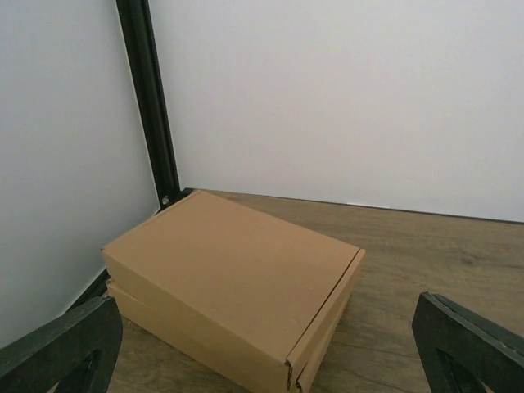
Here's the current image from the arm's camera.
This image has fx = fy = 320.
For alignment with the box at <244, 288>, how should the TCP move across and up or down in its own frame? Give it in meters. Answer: Left: 0.017 m, down: 0.096 m.
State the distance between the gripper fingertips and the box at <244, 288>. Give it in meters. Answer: Roughly 0.158 m.
